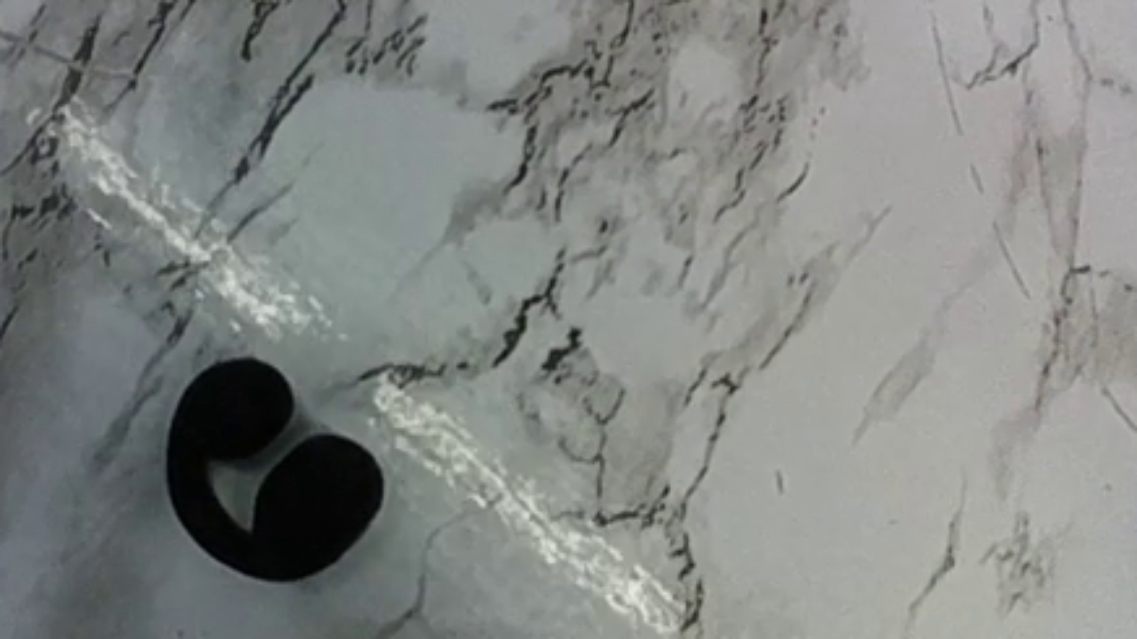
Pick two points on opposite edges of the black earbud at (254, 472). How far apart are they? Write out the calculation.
Physical size ≈ 2.6 cm
Opposite edges: (180, 404), (344, 554)
Size in the image = √((344 − 180)² + (554 − 404)²) = 222 px
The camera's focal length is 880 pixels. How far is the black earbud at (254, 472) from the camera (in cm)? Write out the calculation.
Depth = focal length × physical size ÷ size in the image = 880 × 2.6 ÷ 222 = 10.3 cm
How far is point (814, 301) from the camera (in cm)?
12.0
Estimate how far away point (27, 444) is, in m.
0.102
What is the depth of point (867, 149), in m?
0.124
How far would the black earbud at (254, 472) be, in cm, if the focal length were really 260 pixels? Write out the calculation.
Depth = focal length × physical size ÷ size in the image = 260 × 2.6 ÷ 222 = 3.0 cm
